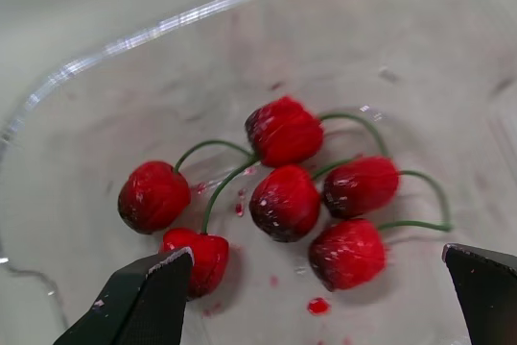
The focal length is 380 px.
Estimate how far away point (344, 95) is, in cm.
16.8
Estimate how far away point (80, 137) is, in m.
0.18
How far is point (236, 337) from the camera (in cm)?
16.6
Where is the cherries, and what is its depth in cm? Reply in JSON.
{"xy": [286, 202], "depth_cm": 14.6}
